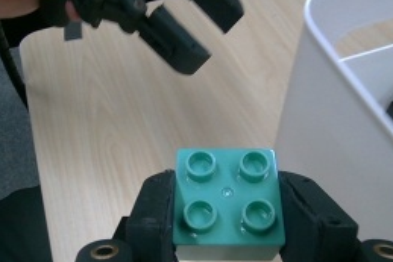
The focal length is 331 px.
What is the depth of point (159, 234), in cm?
7.0
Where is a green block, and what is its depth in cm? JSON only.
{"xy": [228, 203], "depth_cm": 9.6}
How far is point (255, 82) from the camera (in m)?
0.345
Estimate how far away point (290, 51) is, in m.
0.368
